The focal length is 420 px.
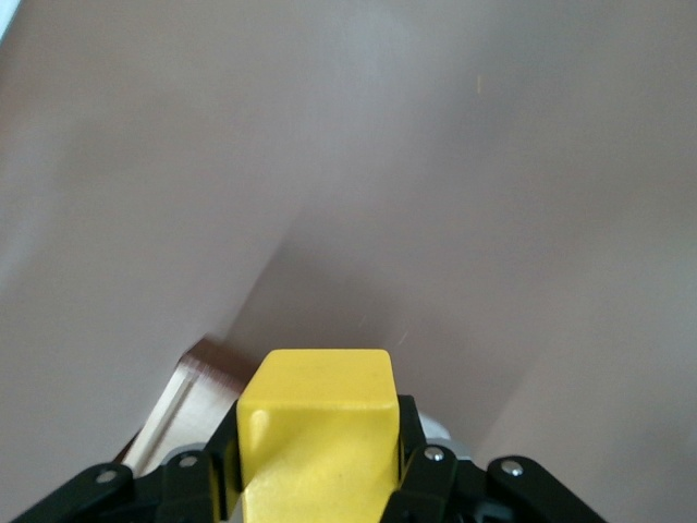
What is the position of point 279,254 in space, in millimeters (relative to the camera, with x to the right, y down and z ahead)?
(-85, -10, 497)

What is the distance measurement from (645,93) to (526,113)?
0.148m

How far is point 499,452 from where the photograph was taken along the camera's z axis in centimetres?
54.1

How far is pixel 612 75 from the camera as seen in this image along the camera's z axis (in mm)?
497

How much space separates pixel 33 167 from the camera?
0.469 m

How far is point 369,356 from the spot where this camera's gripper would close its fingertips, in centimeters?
2.9

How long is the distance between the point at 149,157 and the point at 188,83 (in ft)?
0.310

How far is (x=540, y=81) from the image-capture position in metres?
0.493

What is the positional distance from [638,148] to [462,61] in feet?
0.794

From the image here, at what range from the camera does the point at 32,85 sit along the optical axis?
461 mm

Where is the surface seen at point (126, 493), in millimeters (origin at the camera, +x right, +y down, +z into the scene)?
(-56, 57, 104)

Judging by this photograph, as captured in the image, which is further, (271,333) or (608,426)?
(608,426)

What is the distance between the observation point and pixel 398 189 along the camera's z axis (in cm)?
49.7

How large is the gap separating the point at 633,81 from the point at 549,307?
28.9cm

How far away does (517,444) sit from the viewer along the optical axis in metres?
0.542

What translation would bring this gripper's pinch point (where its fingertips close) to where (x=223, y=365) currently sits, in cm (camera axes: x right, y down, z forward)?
(-10.4, 3.2, 21.4)

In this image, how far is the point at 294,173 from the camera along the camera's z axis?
19.22 inches

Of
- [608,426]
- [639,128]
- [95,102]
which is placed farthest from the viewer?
[608,426]

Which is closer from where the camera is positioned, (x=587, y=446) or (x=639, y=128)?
(x=639, y=128)

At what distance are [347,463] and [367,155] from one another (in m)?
0.409

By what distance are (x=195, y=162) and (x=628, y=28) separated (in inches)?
20.88

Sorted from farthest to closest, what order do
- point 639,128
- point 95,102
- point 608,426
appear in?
1. point 608,426
2. point 639,128
3. point 95,102

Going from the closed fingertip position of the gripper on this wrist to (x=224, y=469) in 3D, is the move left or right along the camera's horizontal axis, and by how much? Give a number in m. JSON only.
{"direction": "left", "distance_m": 0.025}

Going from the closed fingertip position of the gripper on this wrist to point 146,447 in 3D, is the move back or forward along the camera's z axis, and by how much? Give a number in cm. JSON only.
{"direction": "forward", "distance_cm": 18.0}

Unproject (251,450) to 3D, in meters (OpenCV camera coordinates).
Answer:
(-0.031, 0.058, 0.129)

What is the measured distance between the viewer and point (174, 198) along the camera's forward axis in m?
0.483
